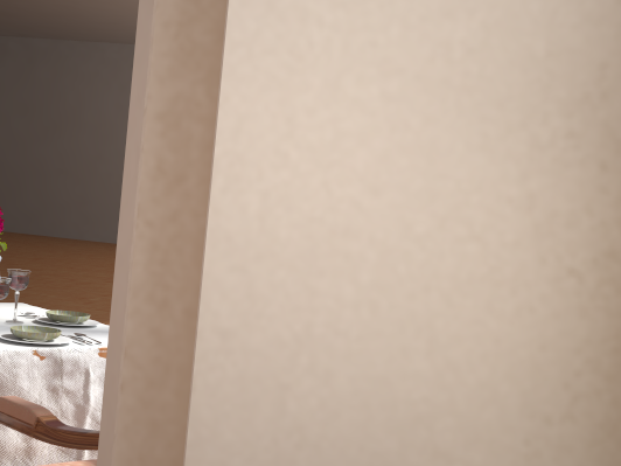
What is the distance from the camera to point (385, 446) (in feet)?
2.46

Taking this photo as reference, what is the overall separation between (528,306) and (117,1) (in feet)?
53.0

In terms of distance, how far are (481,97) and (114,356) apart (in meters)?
0.46

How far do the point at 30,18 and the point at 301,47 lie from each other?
61.6ft

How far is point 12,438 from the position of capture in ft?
7.34

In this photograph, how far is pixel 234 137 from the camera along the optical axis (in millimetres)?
770

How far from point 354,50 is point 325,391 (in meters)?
0.25

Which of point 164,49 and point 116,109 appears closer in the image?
point 164,49

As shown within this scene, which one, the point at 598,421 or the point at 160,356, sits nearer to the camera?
the point at 598,421

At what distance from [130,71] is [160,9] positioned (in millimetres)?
20174

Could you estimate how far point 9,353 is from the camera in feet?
7.29

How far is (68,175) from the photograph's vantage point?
821 inches

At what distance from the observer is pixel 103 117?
67.9 ft

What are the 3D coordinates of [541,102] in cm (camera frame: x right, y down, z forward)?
(16, -9, 73)

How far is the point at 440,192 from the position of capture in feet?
2.44

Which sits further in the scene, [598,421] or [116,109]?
[116,109]

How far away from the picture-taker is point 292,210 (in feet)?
2.50

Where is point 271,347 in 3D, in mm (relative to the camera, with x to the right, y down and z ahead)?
(-29, 85, 766)

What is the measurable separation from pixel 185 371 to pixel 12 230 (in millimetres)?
20980

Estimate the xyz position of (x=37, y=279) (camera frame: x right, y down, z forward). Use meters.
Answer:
(-2.99, 0.51, 11.20)

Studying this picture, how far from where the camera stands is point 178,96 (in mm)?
965

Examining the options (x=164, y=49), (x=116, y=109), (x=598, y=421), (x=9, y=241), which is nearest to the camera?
(x=598, y=421)

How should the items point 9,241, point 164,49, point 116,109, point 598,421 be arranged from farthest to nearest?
point 116,109 → point 9,241 → point 164,49 → point 598,421
